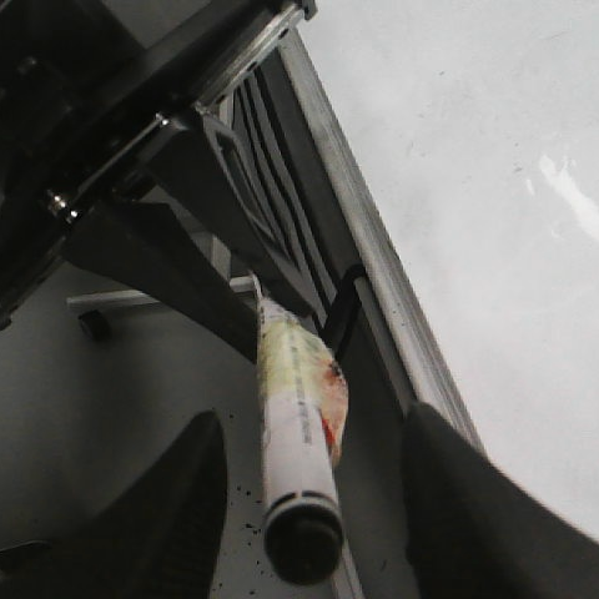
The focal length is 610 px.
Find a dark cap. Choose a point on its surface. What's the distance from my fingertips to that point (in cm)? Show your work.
Where the fingertips would meet: at (320, 452), depth ~ 11.7 cm
Dark cap: at (302, 540), depth ~ 9.9 cm
Ahead = object depth - fingertip depth = 9.9 - 11.7 = -1.8 cm
Right of the fingertips ~ -0.3 cm
Down from the fingertips ~ 0.9 cm
Distance = sqrt(ahead**2 + right**2 + down**2) = sqrt((-1.8)**2 + (-0.3)**2 + 0.9**2) = 2.0 cm
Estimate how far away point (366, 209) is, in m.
0.356
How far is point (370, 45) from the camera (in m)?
0.397
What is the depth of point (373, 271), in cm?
33.5
